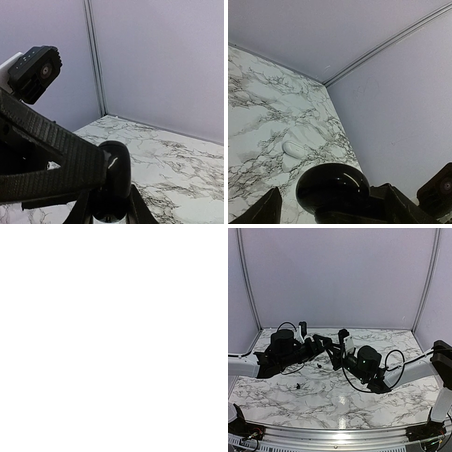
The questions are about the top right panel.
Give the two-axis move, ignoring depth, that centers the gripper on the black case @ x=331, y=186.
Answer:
Left 0.0 inches; up 0.6 inches.
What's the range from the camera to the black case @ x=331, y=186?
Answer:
3.3 inches.
